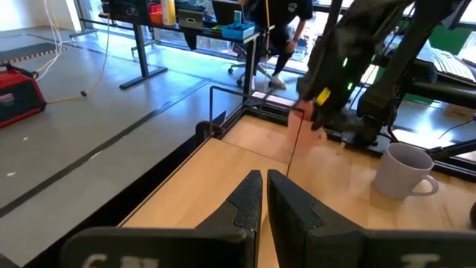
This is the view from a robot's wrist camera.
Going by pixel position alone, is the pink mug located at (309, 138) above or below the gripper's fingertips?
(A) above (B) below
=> A
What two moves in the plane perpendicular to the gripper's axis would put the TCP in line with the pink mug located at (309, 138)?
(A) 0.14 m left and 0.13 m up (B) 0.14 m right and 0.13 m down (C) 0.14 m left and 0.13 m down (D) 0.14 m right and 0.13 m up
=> B
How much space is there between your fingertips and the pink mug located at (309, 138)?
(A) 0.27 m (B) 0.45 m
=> B
